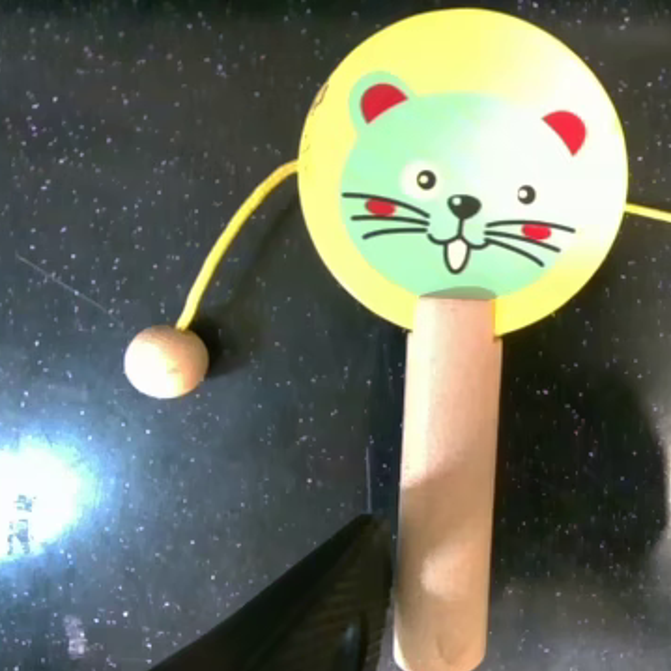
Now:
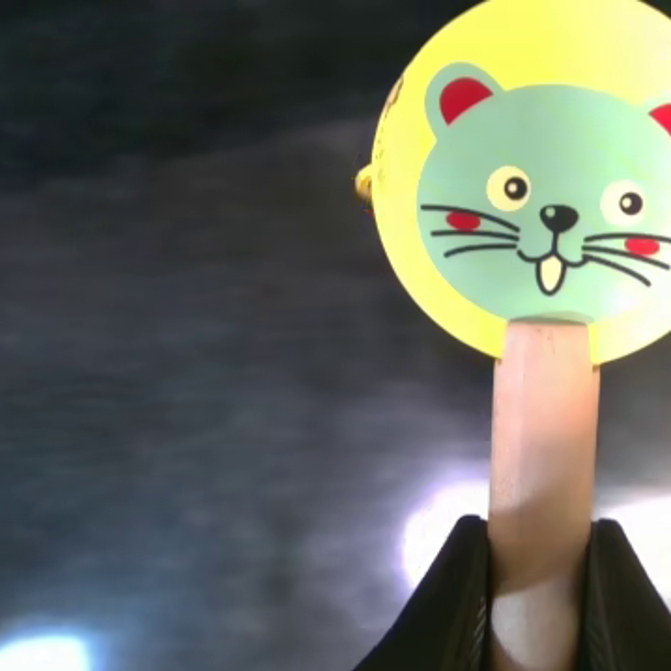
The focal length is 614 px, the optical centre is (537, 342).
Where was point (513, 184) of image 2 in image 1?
moved
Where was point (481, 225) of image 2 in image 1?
moved
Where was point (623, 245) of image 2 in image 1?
moved
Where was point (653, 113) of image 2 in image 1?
moved
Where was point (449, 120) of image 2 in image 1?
moved
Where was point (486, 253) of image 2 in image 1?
moved
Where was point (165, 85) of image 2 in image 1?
out of view
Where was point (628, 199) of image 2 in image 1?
moved
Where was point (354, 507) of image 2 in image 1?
out of view
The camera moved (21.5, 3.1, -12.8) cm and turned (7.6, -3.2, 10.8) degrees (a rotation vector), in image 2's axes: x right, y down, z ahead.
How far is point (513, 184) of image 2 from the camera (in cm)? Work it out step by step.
Match in image 1: it moved, so can't triangulate
Depth ≈ 9.2 cm
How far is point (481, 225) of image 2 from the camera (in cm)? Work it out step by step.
Match in image 1: it moved, so can't triangulate
Depth ≈ 9.3 cm
